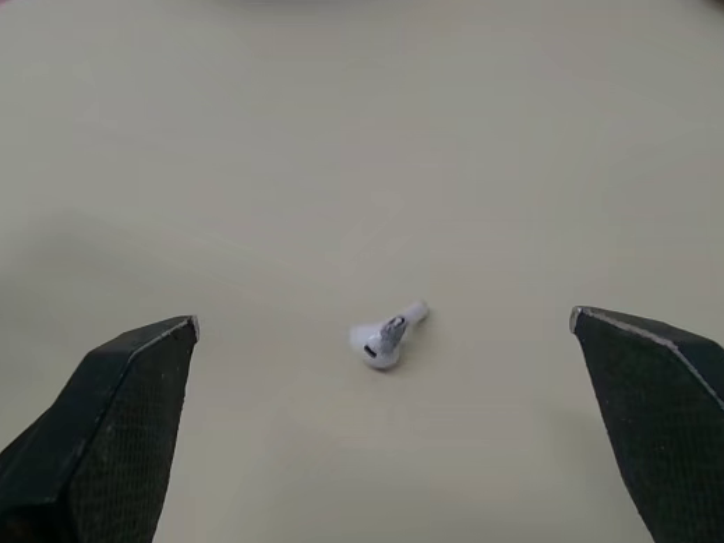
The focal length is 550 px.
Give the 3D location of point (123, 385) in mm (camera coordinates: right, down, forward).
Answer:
(-31, 15, 69)

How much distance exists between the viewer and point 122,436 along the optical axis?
0.221 feet

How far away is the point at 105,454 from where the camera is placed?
0.06 metres

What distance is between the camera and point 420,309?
17.8cm

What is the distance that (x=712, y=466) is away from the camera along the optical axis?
0.07 meters

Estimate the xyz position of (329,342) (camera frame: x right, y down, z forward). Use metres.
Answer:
(-0.011, 0.023, 0.177)

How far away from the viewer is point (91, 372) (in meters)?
0.07

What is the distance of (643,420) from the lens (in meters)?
0.08

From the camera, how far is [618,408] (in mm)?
89

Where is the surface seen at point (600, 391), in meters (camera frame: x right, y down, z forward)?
(0.041, 0.021, 0.095)

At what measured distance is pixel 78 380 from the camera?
6.9 centimetres

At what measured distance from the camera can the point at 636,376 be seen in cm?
8.3
